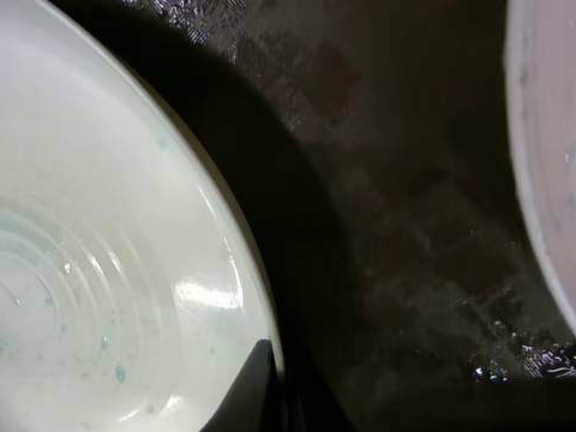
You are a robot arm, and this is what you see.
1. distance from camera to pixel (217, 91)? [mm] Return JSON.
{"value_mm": 84}
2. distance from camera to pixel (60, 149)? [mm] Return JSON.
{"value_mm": 95}
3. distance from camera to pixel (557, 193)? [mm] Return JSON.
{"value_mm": 74}
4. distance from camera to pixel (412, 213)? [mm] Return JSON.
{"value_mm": 82}
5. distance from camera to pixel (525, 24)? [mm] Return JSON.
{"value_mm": 66}
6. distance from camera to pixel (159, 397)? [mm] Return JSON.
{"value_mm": 115}
